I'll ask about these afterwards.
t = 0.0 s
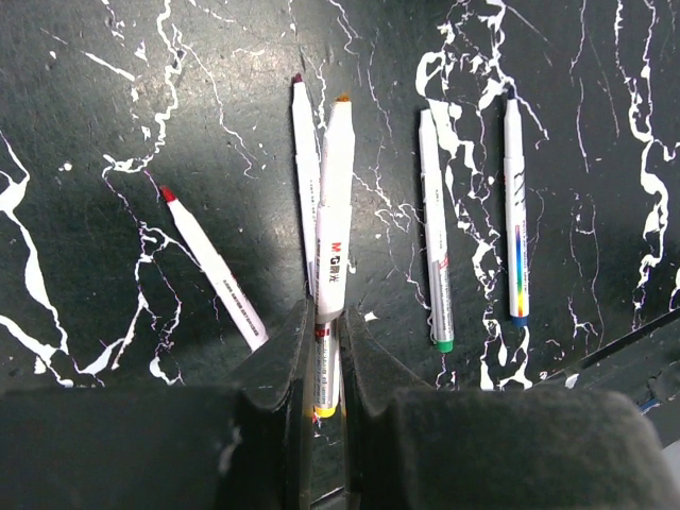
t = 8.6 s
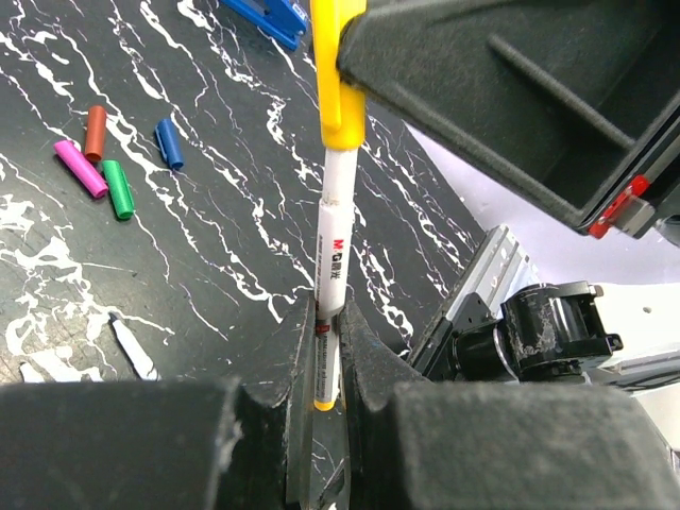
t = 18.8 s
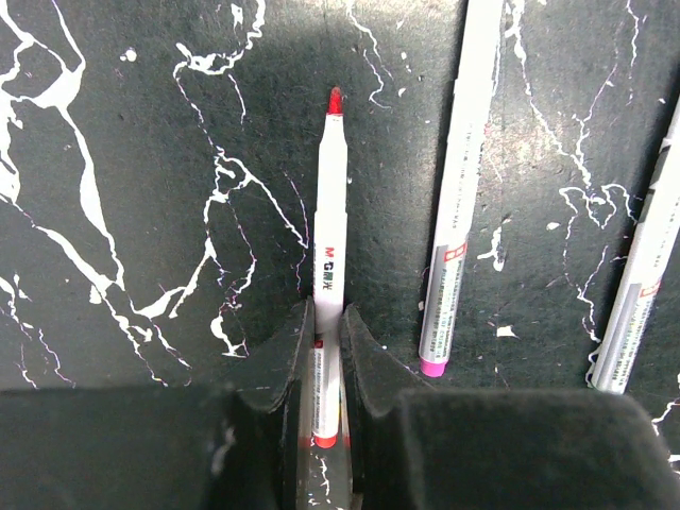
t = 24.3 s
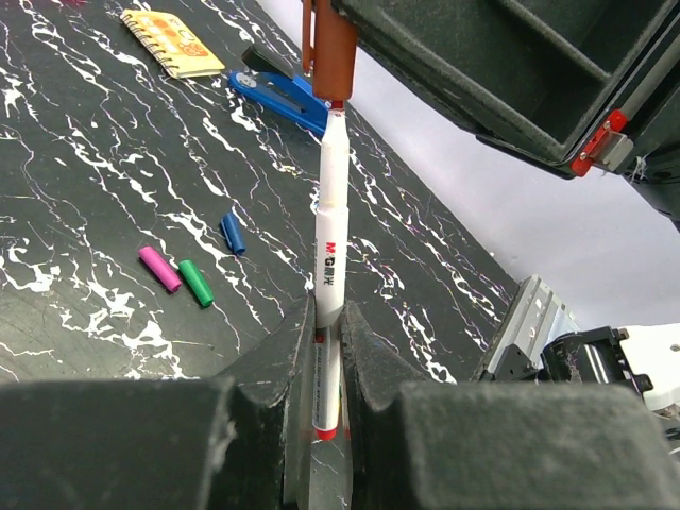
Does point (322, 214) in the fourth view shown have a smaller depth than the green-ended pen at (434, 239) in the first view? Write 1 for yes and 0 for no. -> 1
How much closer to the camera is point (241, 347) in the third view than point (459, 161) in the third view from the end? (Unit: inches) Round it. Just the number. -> 19
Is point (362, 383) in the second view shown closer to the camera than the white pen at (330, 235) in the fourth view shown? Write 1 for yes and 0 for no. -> 1
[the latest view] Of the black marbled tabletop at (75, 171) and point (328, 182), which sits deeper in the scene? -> black marbled tabletop at (75, 171)
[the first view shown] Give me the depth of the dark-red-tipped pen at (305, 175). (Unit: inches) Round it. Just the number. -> 7
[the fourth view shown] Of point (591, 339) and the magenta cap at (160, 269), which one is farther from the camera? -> point (591, 339)
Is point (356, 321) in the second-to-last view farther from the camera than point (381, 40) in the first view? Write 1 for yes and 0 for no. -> 0
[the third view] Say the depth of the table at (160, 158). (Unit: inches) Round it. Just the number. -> 5
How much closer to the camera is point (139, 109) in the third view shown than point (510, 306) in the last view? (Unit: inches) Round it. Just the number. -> 19
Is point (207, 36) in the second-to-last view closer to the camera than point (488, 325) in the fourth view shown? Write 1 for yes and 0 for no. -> 1
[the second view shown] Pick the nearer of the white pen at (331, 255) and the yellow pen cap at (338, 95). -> yellow pen cap
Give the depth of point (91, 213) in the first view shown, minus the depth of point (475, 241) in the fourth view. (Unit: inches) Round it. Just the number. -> -19
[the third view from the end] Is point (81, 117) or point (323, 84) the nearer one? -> point (323, 84)
